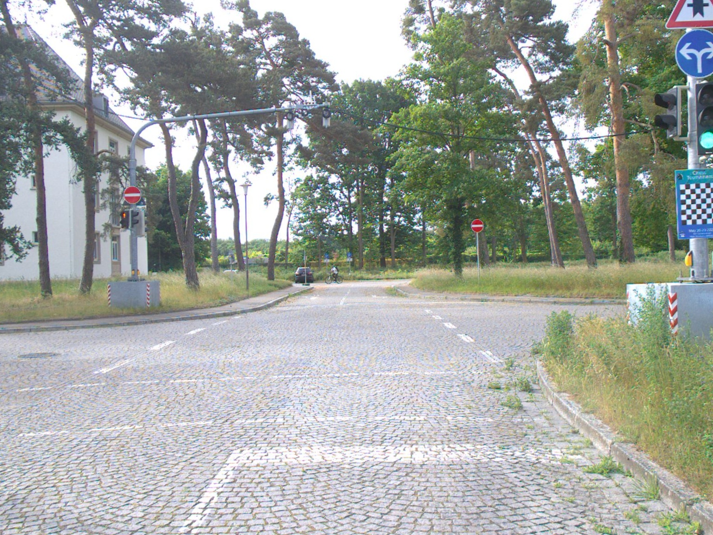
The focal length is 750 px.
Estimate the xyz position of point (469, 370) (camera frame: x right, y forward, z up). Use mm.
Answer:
(1602, 10566, -1382)

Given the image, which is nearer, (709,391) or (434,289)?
(709,391)

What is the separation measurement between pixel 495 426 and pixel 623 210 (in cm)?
2814

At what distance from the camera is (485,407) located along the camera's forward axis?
26.3ft

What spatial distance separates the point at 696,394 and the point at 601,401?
1.28 meters

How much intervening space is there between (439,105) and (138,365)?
30.9m

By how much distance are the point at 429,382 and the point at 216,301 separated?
22538mm

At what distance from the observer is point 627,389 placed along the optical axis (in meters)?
7.10

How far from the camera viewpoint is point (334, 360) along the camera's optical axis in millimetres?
11989

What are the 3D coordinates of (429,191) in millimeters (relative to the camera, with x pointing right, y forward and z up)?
(4016, 41025, 3993)

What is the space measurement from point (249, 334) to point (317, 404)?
9224 millimetres

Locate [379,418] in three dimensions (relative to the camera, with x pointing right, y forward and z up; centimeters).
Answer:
(23, 756, -145)

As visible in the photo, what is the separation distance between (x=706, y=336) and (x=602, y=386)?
6.51 feet

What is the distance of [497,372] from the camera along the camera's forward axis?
10.3 metres

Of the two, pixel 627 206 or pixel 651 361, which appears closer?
pixel 651 361

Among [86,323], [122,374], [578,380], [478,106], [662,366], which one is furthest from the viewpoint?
[478,106]

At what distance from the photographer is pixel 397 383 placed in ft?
31.3

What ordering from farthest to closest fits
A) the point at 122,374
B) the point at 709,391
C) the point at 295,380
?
the point at 122,374
the point at 295,380
the point at 709,391

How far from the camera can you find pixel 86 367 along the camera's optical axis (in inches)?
486

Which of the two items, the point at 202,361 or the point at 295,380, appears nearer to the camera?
the point at 295,380

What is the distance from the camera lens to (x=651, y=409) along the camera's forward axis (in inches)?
246

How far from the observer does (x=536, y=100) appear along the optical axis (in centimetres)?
3849

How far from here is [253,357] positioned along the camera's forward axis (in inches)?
501
